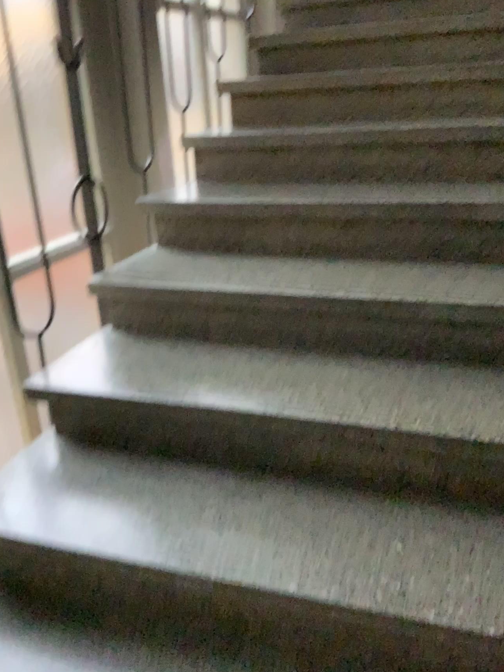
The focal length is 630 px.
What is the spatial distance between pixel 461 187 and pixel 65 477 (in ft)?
4.24

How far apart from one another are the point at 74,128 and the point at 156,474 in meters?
1.63

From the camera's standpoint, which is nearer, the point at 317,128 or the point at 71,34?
the point at 317,128

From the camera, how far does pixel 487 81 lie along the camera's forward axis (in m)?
2.10

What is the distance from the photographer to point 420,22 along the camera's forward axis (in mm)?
2353

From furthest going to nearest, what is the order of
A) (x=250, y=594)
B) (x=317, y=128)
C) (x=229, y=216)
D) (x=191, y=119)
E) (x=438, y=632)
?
1. (x=191, y=119)
2. (x=317, y=128)
3. (x=229, y=216)
4. (x=250, y=594)
5. (x=438, y=632)

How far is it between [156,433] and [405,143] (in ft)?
3.84

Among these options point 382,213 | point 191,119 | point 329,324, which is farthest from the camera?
point 191,119

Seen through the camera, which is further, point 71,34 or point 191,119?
point 191,119

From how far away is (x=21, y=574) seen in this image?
4.34ft

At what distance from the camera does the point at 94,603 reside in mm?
1253

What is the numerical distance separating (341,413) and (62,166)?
1.72m

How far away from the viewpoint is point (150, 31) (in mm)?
2358

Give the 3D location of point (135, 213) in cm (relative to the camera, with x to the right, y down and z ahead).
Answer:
(-47, -50, 253)

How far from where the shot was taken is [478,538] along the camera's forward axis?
1.14 metres

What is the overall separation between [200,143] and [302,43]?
0.70 meters

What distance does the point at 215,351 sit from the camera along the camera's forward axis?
62.5 inches

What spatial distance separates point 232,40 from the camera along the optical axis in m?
2.89

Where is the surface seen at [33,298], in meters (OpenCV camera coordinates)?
(-0.73, -0.13, 2.08)

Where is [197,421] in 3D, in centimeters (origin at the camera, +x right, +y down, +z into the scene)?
(-12, 19, 140)

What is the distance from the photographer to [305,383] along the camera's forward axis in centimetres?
140

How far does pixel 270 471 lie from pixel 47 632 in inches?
20.9
